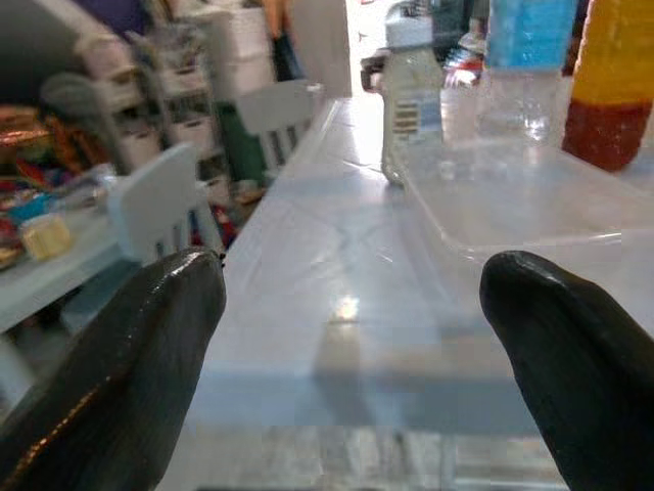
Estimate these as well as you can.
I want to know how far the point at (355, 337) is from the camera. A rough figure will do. 23cm.
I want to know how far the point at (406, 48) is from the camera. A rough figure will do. 34cm.
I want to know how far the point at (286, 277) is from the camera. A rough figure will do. 28cm.
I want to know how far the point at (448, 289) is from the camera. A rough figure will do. 25cm.
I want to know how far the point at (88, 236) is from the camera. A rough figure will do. 103cm.
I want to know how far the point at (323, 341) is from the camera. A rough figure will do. 22cm.
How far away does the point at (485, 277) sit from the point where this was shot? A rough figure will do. 10cm.
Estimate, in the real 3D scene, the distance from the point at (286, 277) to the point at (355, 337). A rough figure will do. 8cm.
